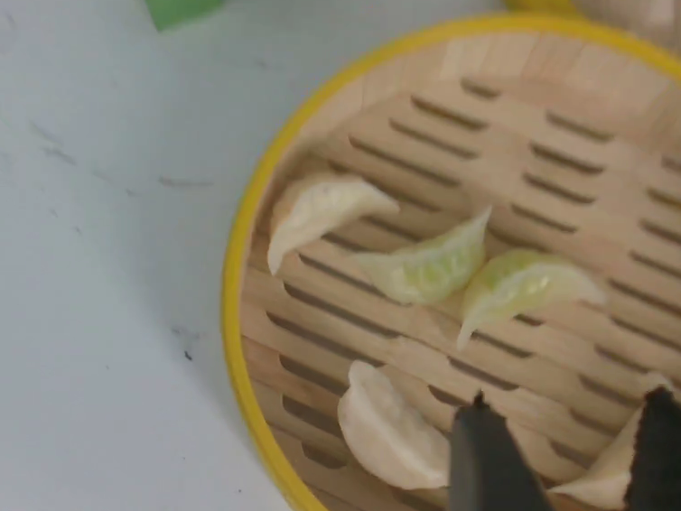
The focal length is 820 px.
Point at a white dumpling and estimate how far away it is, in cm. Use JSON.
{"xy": [387, 433], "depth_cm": 31.3}
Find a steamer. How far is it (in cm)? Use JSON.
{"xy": [242, 290], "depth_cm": 33.6}
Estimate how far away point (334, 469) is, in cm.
31.8
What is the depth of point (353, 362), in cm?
33.0
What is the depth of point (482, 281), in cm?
32.8
